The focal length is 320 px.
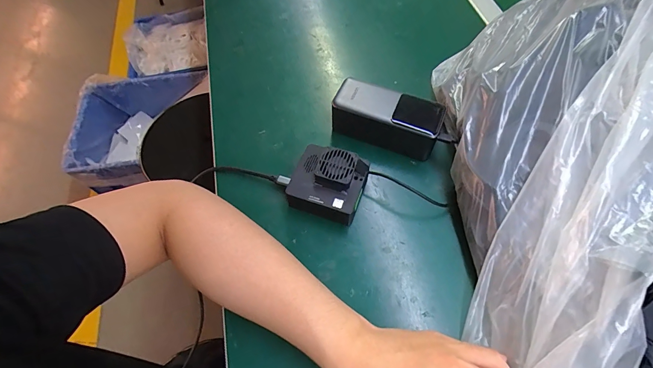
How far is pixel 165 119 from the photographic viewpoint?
2.653ft

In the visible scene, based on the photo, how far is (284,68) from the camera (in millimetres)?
499

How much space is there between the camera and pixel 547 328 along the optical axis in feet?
0.887

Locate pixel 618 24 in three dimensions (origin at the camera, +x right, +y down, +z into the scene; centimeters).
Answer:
(29.9, -16.3, 33.2)

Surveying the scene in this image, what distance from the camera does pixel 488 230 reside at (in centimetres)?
31.4

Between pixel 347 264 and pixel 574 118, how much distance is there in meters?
0.256

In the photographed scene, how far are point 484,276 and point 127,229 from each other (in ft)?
1.071

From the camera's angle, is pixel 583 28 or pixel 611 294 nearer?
pixel 611 294

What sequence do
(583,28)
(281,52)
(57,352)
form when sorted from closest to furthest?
(57,352) → (583,28) → (281,52)

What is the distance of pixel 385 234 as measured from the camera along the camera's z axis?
358 mm

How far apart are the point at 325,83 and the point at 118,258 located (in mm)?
343

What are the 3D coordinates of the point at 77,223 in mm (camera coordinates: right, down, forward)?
(-195, 31, 254)

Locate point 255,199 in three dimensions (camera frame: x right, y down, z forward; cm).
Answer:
(-8.5, 1.8, 38.3)

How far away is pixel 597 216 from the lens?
25.5 cm

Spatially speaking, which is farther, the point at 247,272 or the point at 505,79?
the point at 505,79

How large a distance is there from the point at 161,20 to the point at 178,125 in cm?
107.3

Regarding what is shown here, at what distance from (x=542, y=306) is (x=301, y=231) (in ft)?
0.768

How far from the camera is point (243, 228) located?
0.992 feet

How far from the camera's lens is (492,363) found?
0.263m

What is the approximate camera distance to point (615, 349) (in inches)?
9.86

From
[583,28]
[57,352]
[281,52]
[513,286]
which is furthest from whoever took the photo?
[281,52]

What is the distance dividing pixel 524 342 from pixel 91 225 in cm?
37.2

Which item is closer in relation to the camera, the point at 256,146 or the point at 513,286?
the point at 513,286
